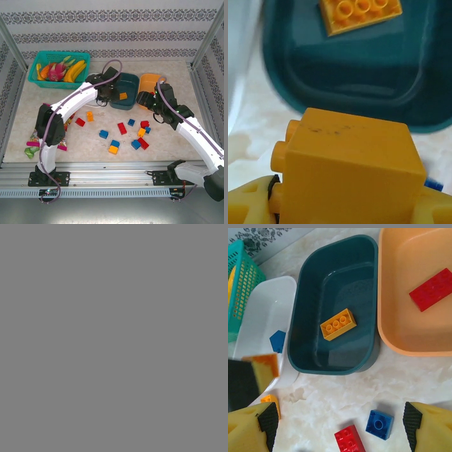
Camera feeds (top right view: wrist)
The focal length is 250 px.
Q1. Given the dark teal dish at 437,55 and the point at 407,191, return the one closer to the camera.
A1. It looks like the point at 407,191 is nearer.

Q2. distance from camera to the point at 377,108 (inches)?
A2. It's about 9.4in away.

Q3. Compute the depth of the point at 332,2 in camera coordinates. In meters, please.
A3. That's 0.200m.

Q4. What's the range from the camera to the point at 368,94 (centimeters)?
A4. Approximately 23.8cm.

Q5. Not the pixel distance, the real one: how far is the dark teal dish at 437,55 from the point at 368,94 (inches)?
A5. Roughly 2.9in in a straight line.

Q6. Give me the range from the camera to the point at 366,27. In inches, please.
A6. About 9.1in.

